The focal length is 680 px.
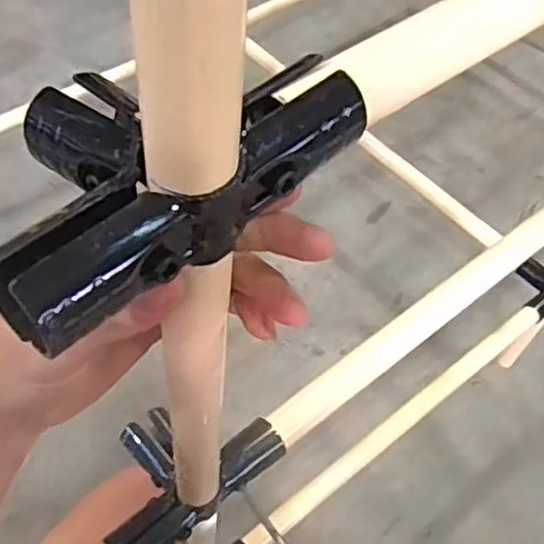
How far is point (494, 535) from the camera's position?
995mm

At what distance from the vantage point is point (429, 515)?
99.2cm

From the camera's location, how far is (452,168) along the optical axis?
142.7cm

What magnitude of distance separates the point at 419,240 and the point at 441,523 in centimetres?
51.4

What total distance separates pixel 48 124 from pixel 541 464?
1048mm

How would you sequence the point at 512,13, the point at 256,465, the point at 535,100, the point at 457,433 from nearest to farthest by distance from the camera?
the point at 512,13, the point at 256,465, the point at 457,433, the point at 535,100

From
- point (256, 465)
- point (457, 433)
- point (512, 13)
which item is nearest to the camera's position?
point (512, 13)

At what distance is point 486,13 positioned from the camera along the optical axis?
283 mm

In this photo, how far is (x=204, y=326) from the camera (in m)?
0.262

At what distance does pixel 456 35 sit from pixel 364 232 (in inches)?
40.36

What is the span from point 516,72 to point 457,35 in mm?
1515

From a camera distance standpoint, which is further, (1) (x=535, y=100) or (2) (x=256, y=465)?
(1) (x=535, y=100)

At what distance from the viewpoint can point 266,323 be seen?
26.6cm

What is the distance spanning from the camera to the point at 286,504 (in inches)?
31.08

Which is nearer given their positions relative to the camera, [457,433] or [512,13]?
[512,13]

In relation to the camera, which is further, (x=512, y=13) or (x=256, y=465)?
(x=256, y=465)

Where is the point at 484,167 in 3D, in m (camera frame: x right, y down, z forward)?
(0.436, -0.213, 1.440)

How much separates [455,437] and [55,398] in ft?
2.980

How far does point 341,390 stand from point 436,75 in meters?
0.299

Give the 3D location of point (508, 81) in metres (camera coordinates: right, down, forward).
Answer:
(0.537, -0.431, 1.603)

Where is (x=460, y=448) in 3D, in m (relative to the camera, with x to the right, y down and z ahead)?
(0.294, 0.277, 1.075)

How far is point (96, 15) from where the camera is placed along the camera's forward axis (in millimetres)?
1617

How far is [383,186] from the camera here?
1.363 metres
